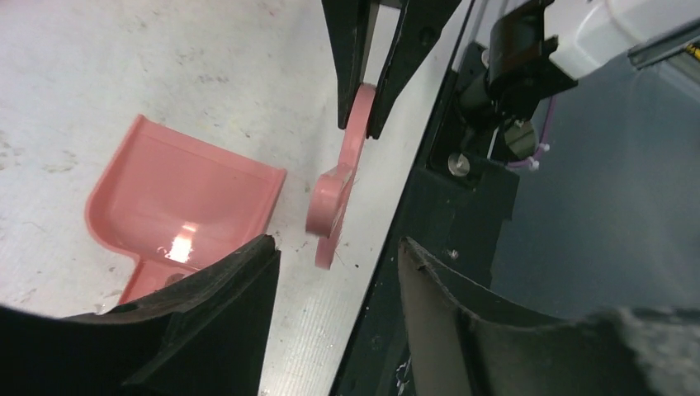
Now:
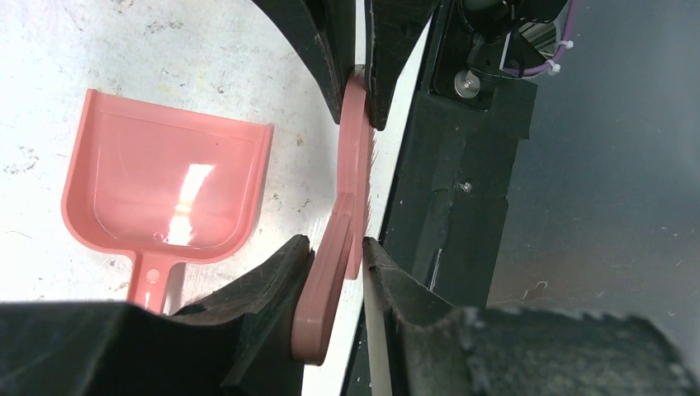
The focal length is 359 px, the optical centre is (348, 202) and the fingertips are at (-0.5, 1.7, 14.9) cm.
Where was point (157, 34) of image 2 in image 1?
[205, 83]
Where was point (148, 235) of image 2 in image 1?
[153, 248]
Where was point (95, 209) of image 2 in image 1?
[112, 214]
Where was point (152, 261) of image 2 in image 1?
[151, 270]
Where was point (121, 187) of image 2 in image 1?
[140, 200]
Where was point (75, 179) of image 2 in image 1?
[104, 185]
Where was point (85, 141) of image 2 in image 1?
[122, 155]
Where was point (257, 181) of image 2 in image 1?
[264, 216]
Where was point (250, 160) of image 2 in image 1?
[261, 196]
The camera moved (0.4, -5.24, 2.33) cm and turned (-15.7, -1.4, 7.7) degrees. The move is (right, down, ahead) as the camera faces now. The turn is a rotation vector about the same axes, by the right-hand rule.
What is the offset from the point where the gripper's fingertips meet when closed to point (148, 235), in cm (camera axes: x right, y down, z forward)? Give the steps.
Match in image 1: (153, 248)
Lens distortion: small
Without the rotation = (153, 248) rotated by (15.7, 1.4, -7.7) degrees = (167, 174)
Parallax in y = 174 - 235 = -61 px
Pixels from centre = 174 - 202 = -28 px
Depth = (focal length * move down - pixels from centre * move ahead) / parallax = (359 * (-5.24) - (-28) * 2.33) / (-61) = (-1881.16 - (-65.24)) / (-61) = -1815.92 / (-61) = 29.8 cm
Right of the camera: about -16.8 cm
Down from the camera: about 2.8 cm
From the fingertips = (right, down, depth) - fingertips = (-16.8, 2.8, 29.8) - (-0.5, 1.7, 14.9) = (-16.3, 1.1, 14.9) cm
Between the fingers? no
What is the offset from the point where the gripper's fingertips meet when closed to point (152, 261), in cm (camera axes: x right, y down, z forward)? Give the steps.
Match in image 1: (151, 270)
Lens distortion: small
Without the rotation = (151, 270) rotated by (15.7, 1.4, -7.7) degrees = (171, 195)
Parallax in y = 195 - 261 = -66 px
Pixels from centre = 195 - 202 = -7 px
Depth = (focal length * move down - pixels from centre * move ahead) / parallax = (359 * (-5.24) - (-7) * 2.33) / (-66) = (-1881.16 - (-16.31)) / (-66) = -1864.85 / (-66) = 28.3 cm
Right of the camera: about -15.7 cm
Down from the camera: about 4.7 cm
From the fingertips = (right, down, depth) - fingertips = (-15.7, 4.7, 28.3) - (-0.5, 1.7, 14.9) = (-15.2, 3.0, 13.4) cm
Between the fingers? no
